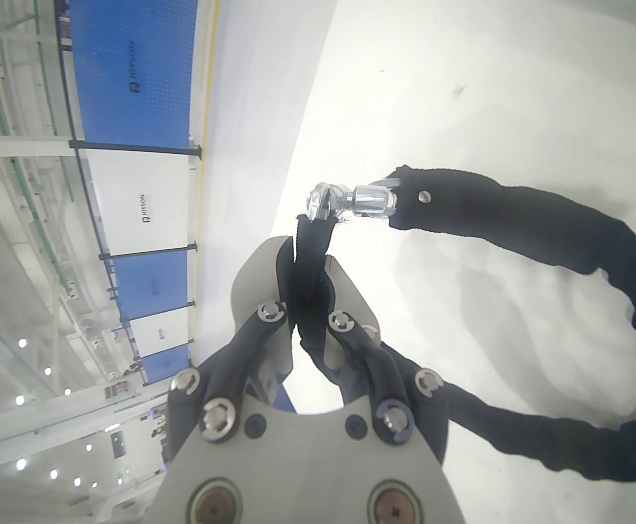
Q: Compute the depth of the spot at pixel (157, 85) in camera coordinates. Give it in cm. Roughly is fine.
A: From the lens, the spot at pixel (157, 85) is about 209 cm away.
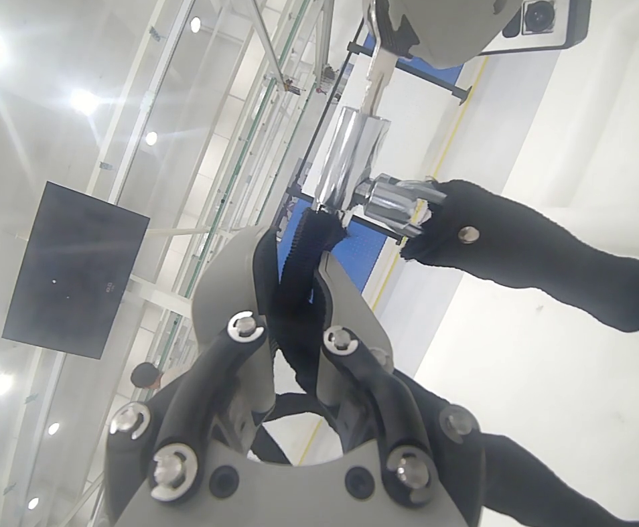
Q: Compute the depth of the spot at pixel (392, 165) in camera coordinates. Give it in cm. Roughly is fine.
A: From the lens, the spot at pixel (392, 165) is about 318 cm away.
